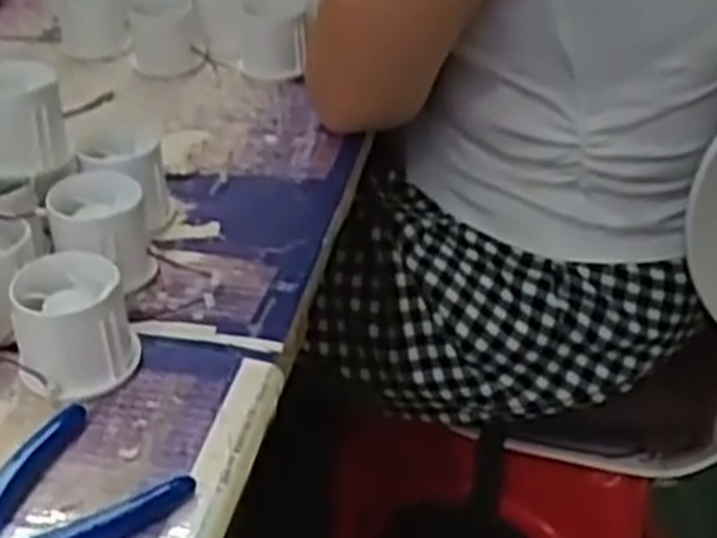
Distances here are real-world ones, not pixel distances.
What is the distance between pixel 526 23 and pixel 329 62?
6.52 inches

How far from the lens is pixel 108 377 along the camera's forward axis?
1.603ft

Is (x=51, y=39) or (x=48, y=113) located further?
(x=51, y=39)

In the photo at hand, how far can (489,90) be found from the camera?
2.464ft

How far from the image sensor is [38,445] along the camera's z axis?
44.4 centimetres

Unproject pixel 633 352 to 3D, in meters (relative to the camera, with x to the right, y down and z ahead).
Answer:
(0.205, 0.062, 0.787)

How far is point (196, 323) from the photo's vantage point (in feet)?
1.741

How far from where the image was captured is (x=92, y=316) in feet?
1.561

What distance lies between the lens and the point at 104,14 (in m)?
0.850

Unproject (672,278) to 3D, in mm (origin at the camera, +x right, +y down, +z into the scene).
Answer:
(229, 7, 771)

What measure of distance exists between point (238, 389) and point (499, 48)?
0.346m

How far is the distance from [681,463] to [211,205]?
16.59 inches

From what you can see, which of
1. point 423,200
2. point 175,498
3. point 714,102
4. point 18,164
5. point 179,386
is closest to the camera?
point 175,498

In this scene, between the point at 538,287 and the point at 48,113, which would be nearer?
the point at 48,113

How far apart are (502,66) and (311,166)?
157 mm

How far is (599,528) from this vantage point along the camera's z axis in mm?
943

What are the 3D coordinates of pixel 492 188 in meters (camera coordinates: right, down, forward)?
(0.100, -0.060, 0.780)

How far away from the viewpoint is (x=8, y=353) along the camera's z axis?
1.653 feet

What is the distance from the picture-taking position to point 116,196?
0.567 m

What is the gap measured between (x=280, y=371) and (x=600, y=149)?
12.75 inches

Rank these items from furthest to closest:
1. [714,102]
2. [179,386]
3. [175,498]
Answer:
[714,102]
[179,386]
[175,498]

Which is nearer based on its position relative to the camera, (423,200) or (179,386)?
(179,386)

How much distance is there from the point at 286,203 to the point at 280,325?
0.135m
